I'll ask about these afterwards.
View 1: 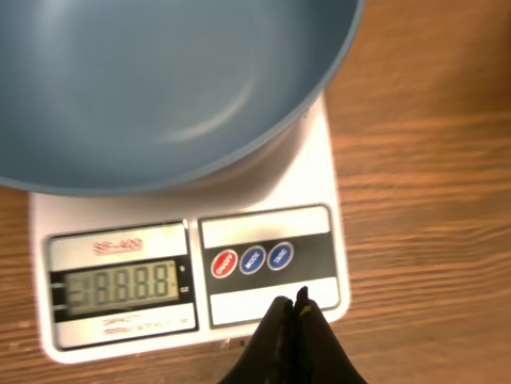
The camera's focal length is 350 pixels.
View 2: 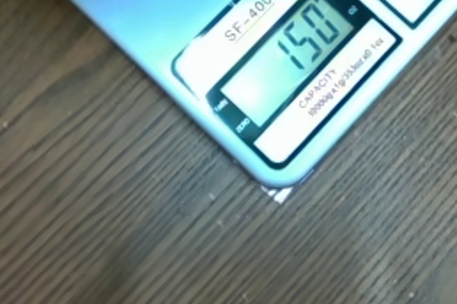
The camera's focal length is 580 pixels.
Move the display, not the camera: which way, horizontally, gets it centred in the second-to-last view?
right

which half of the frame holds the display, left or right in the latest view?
right

